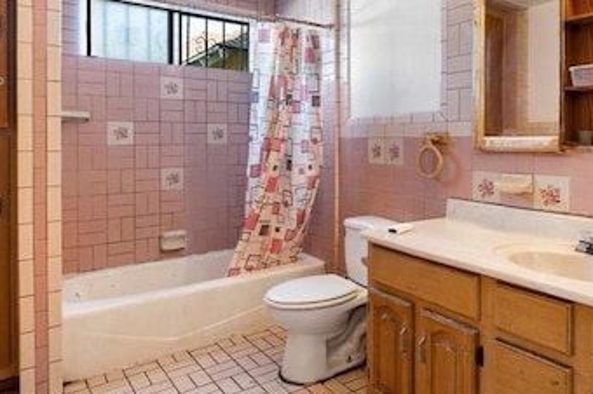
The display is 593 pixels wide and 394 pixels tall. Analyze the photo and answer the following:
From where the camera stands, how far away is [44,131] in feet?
7.53

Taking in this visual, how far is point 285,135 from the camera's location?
10.1ft

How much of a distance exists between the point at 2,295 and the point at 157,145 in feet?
4.38

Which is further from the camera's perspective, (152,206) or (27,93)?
(152,206)

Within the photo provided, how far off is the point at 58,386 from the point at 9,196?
898mm

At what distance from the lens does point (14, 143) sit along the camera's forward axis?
2.35 meters

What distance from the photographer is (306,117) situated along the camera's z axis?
3046 mm

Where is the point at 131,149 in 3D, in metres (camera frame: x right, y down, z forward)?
(-1.06, -0.34, 3.35)

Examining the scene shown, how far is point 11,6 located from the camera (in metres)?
2.30

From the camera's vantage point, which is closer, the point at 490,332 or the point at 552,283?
the point at 552,283

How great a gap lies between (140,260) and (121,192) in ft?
1.58

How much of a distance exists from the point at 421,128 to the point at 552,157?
762 mm

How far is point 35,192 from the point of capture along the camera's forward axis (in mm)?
2313

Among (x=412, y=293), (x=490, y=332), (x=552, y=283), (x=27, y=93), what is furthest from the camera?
(x=27, y=93)

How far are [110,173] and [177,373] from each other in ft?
4.65

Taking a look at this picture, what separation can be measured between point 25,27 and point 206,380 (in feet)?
5.98

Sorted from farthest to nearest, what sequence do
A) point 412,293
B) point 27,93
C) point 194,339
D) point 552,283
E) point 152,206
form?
point 152,206 → point 194,339 → point 27,93 → point 412,293 → point 552,283

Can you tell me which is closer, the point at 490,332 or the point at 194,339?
the point at 490,332

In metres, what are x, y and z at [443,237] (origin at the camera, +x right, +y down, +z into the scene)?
(0.59, 0.16, 1.79)

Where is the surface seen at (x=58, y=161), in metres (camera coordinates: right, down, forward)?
(-1.05, -0.18, 2.34)

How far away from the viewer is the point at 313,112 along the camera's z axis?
9.93ft

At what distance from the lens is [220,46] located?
3670mm

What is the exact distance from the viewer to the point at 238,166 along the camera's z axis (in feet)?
12.2
